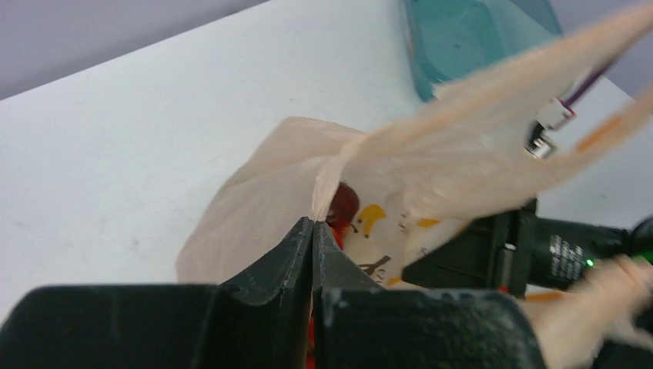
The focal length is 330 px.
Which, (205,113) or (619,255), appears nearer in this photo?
(619,255)

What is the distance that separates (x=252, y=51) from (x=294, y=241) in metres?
0.504

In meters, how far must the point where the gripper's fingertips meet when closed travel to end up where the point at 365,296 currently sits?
0.118

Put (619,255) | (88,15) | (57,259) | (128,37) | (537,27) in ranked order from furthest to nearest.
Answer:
(537,27), (128,37), (88,15), (57,259), (619,255)

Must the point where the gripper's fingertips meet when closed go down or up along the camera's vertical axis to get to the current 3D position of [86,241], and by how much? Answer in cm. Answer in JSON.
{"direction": "down", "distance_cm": 4.5}

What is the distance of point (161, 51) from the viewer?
0.517 metres

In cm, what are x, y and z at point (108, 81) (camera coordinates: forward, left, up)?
(48.2, 31.7, 15.8)

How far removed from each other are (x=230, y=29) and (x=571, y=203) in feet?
1.982

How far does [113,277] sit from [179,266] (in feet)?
0.237

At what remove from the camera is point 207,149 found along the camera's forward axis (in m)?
0.457

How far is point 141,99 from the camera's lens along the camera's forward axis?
1.564 ft

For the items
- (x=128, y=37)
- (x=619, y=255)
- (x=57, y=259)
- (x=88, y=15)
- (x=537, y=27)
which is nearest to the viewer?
(x=619, y=255)

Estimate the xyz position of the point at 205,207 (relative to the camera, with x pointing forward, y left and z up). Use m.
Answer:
(0.422, 0.151, -0.024)

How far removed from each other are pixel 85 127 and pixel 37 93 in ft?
0.301

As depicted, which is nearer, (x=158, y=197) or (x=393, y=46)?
(x=158, y=197)

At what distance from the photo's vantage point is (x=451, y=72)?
572 millimetres

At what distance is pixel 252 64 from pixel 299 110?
0.376 ft

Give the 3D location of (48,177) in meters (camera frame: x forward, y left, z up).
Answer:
(0.414, 0.347, 0.015)

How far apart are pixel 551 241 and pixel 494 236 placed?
39 millimetres

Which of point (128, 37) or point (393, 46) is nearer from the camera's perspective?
point (128, 37)

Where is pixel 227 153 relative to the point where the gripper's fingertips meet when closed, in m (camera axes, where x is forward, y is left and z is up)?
(0.308, 0.128, 0.066)

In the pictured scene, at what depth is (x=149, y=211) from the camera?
41.3cm

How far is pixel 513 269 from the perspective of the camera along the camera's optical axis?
0.812 ft

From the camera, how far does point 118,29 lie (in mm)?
488

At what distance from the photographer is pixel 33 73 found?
0.465m

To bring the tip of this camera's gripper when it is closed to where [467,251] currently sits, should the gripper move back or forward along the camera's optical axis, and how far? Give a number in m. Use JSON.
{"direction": "forward", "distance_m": 0.123}

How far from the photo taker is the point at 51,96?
460mm
